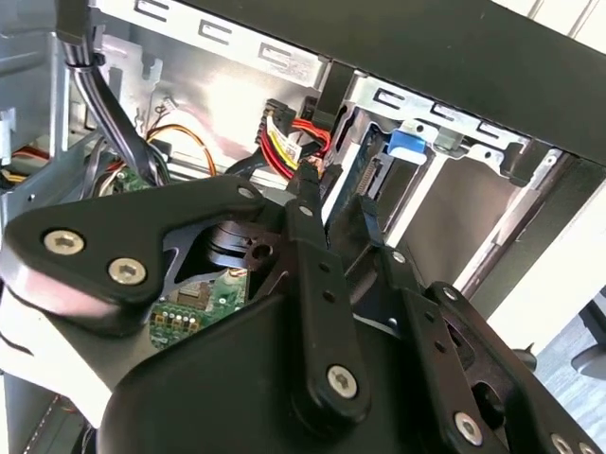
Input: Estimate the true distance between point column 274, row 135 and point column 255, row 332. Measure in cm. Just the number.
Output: 12.2
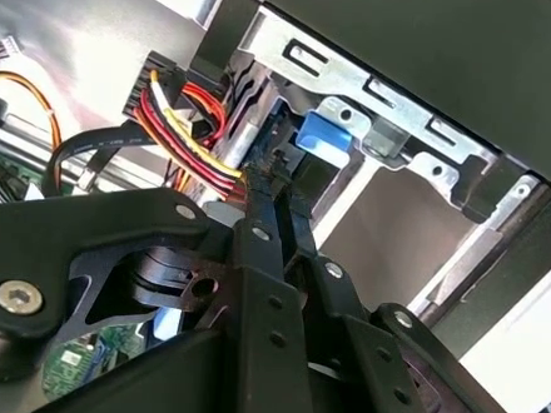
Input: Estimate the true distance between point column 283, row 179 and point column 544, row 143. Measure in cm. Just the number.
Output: 7.4
